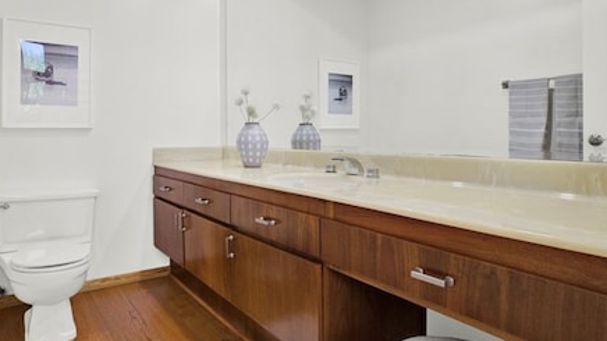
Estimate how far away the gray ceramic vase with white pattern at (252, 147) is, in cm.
231.1
